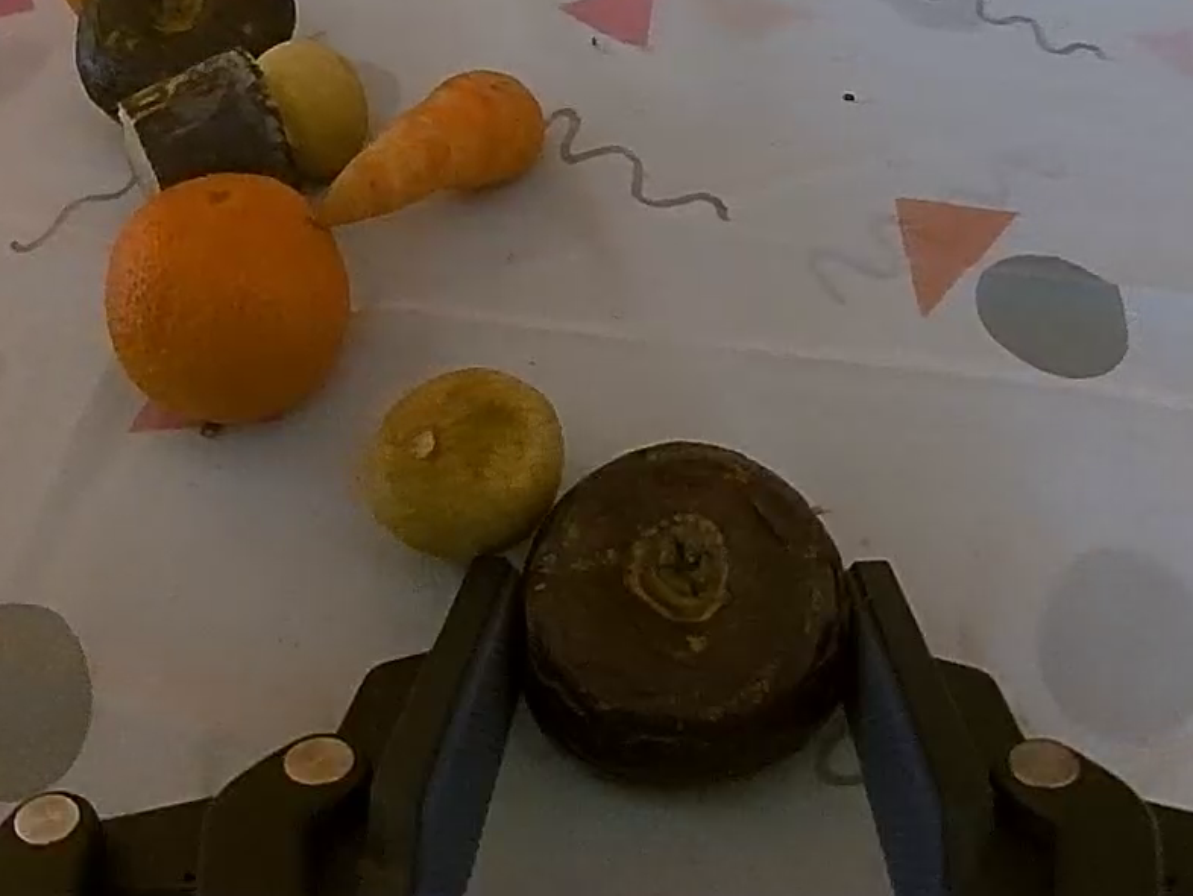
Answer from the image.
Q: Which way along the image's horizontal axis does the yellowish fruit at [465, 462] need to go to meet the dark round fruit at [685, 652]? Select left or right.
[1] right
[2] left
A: 1
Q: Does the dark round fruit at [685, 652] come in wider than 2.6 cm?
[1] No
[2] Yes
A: 2
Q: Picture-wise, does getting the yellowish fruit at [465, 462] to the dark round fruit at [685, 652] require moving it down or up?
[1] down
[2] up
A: 1
